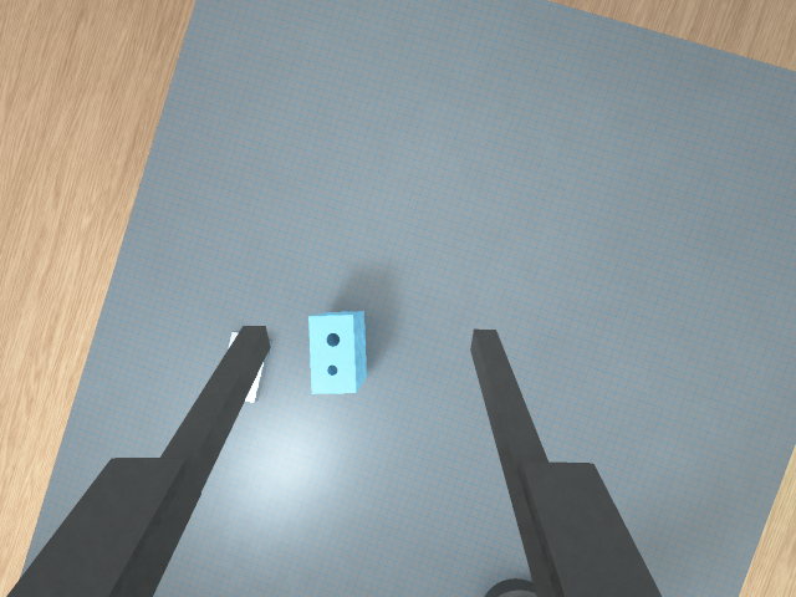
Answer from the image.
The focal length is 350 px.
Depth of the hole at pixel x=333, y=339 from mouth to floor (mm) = 27 mm
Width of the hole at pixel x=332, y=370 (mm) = 11 mm
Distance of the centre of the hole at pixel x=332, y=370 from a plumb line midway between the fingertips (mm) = 91 mm
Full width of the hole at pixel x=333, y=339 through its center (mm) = 14 mm
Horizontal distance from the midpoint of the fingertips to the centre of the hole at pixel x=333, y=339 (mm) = 73 mm
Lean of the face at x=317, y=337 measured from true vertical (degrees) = 90°
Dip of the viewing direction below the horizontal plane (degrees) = 87°
